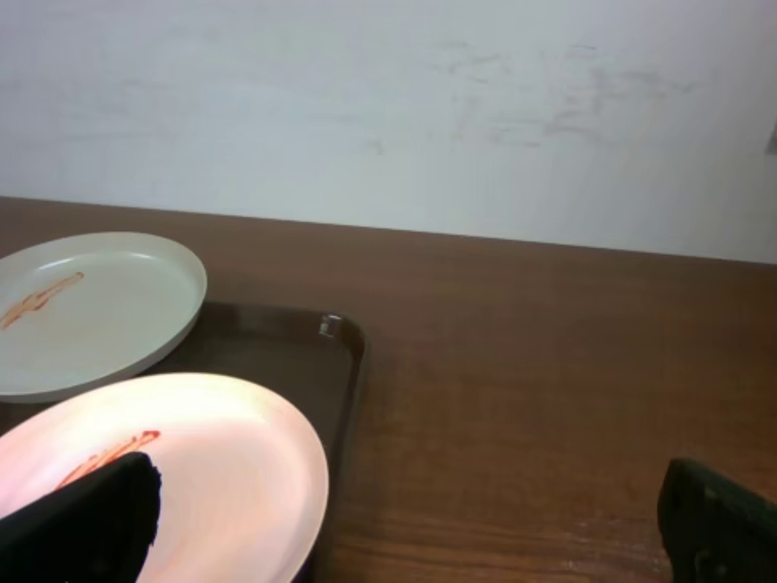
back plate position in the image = (63,310)
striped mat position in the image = not in frame
